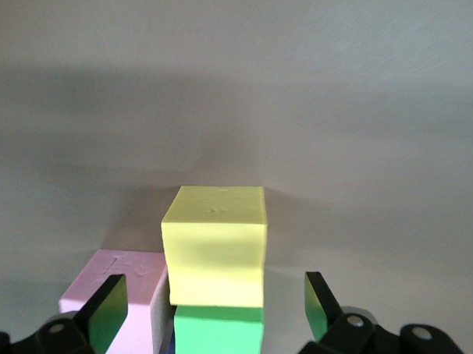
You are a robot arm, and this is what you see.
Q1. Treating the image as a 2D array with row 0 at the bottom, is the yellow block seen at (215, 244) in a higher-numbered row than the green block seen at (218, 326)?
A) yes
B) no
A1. A

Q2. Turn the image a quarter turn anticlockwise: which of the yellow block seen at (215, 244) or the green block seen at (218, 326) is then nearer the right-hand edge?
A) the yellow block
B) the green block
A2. B

